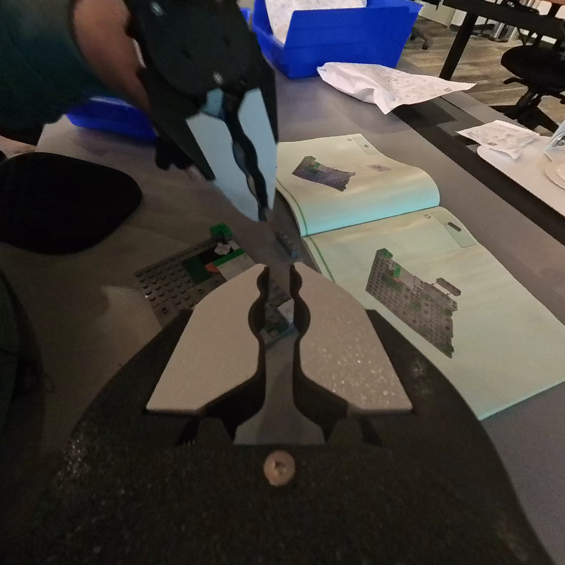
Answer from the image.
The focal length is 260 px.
**Question:** Looking at this photo, what's the depth of the green brick at [220, 230]?
**Answer:** In camera coordinates, the green brick at [220, 230] has a depth of 0.254 metres.

**Question:** Quick sanity check: the black chair cushion at [48, 201] more than 0.2 metres out from the camera?
**Answer:** yes

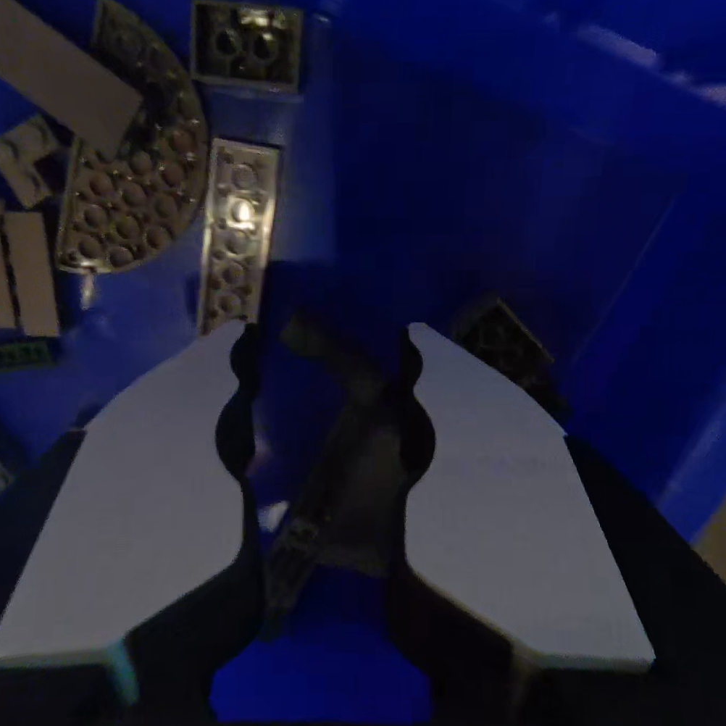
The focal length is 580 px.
**Question:** Looking at this photo, what's the depth of the long dark studded plate at [334, 472]?
**Answer:** In camera coordinates, the long dark studded plate at [334, 472] has a depth of 0.172 metres.

**Question:** Quick sanity check: the dark half-round plate at [135, 194] more than 0.071 metres out from the camera?
**Answer:** yes

